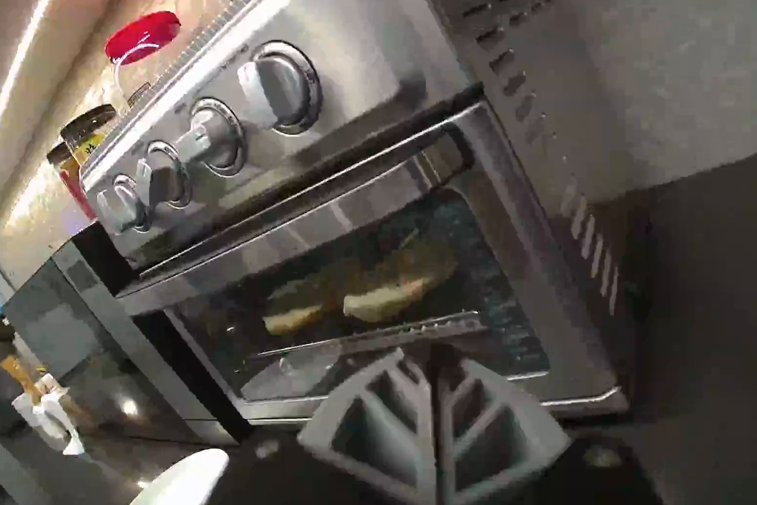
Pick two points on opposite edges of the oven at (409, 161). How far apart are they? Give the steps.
Actual size ≈ 57.8 cm
Endpoints: (82, 170), (623, 156)
Apparent size = sqrt((623 - 82)^2 + (170 - 156)^2) = 541 px
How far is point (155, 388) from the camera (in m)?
0.542
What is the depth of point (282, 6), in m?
0.225
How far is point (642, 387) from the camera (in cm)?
32.7
